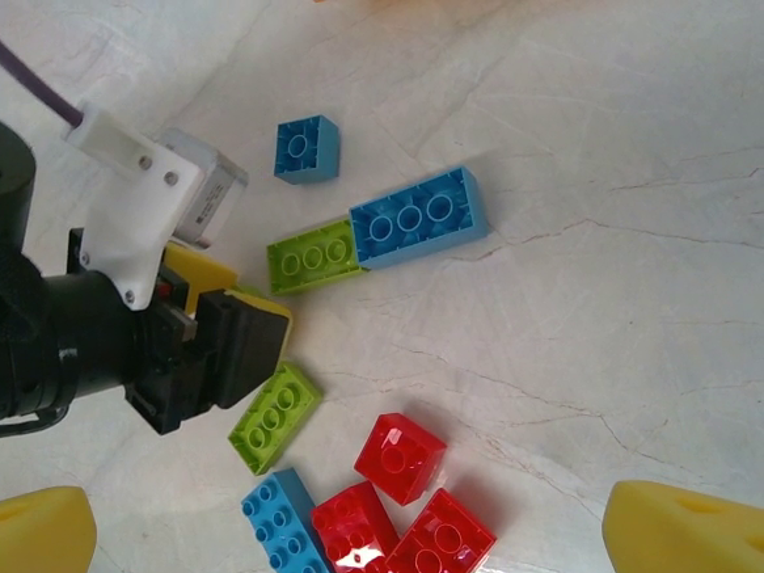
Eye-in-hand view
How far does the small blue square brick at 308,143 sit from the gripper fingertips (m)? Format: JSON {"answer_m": 0.240}
